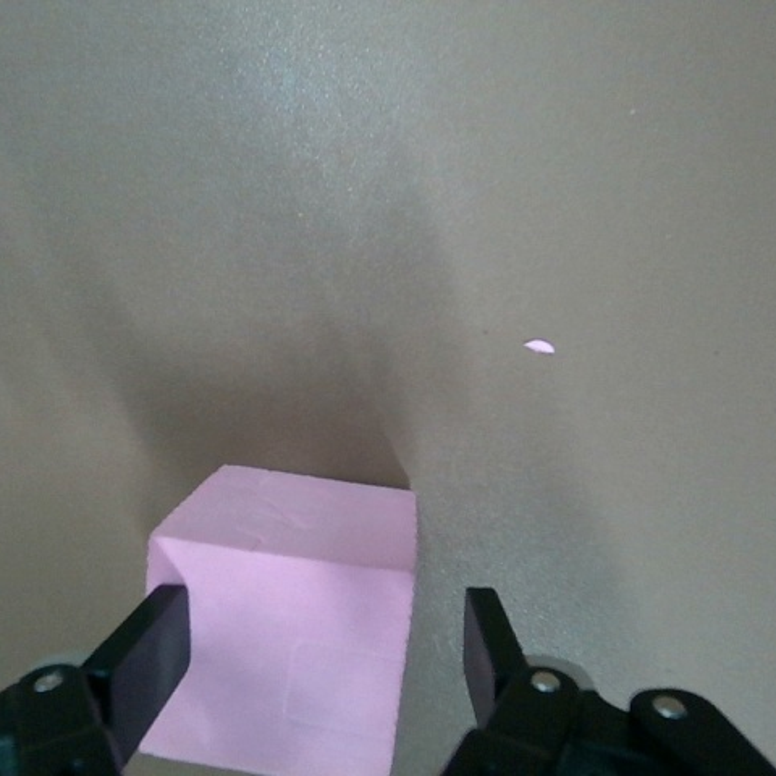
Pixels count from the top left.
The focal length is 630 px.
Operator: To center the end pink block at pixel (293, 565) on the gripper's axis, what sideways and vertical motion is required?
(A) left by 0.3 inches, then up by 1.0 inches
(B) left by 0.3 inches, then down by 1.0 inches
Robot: A
